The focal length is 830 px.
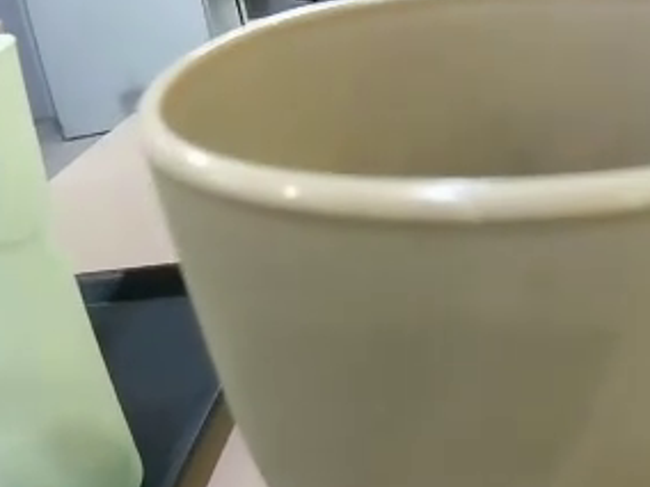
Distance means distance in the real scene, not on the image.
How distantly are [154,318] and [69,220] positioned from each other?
206 millimetres

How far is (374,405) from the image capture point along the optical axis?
0.210 ft

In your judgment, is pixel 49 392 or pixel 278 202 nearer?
pixel 278 202

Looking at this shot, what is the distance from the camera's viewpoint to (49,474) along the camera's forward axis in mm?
248

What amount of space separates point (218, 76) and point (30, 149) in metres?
0.154

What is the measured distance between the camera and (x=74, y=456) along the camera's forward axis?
0.827 ft

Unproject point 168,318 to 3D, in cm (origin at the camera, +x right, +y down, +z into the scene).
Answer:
(-7.8, 3.6, 39.8)

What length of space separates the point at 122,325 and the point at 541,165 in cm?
32.2

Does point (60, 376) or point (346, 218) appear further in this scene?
point (60, 376)

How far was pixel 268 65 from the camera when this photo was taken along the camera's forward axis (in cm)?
10.2

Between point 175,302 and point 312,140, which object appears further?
point 175,302

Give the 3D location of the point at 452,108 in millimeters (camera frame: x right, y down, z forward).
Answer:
(18, -19, 114)

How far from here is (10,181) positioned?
8.65 inches

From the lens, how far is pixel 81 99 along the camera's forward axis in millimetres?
4325

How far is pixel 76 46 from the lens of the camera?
4.193 meters

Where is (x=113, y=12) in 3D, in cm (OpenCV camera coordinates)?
(-112.2, -118.0, 404.4)

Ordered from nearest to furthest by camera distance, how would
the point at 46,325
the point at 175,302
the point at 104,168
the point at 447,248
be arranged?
the point at 447,248 < the point at 46,325 < the point at 175,302 < the point at 104,168

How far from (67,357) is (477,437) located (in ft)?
0.679

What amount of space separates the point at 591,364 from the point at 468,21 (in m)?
0.066

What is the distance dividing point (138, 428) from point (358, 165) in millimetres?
243

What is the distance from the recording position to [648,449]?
2.45 inches

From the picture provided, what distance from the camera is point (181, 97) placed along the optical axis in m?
0.088

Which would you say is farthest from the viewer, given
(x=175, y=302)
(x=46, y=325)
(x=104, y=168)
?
(x=104, y=168)
